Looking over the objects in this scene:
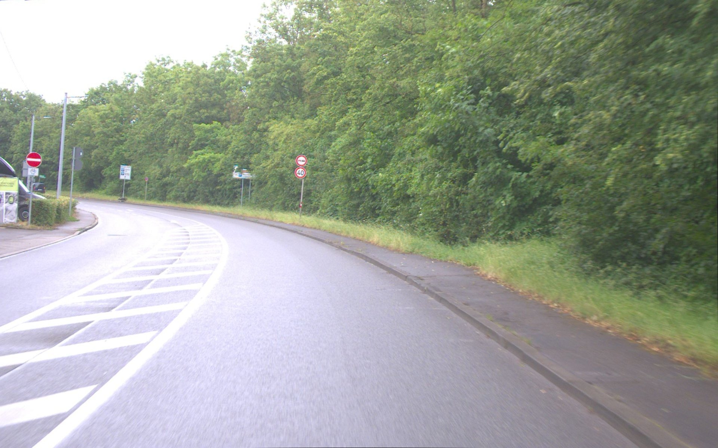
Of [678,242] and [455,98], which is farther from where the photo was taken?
[455,98]

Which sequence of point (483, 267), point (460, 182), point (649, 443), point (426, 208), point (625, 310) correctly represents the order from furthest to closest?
point (426, 208), point (460, 182), point (483, 267), point (625, 310), point (649, 443)

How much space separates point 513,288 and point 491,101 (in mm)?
9800

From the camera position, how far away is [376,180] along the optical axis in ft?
169

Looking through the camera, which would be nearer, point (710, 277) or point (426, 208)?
point (710, 277)

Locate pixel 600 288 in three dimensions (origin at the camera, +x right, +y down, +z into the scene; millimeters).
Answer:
(3411, 956, 17912)

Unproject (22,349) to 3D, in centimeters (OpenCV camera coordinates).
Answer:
(-340, 132, 1308)

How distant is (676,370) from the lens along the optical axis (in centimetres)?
1128

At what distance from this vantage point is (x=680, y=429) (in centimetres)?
815

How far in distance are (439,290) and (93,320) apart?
6706mm

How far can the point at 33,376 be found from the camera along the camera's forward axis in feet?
35.8

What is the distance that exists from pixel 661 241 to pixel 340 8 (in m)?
58.1

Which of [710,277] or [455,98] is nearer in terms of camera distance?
[710,277]

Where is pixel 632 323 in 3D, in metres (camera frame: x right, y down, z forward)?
(3.09, 1.16, 14.35)

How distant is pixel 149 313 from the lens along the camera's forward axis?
56.1ft

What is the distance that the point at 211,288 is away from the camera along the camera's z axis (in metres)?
21.9

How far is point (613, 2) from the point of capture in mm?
19375

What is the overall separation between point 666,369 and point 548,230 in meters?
18.0

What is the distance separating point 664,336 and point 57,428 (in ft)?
22.5

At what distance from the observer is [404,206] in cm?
4616

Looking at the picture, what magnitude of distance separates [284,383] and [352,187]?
49283 mm

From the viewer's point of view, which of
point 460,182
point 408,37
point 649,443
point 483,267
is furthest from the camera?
point 408,37

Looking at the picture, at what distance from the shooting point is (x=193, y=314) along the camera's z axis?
681 inches
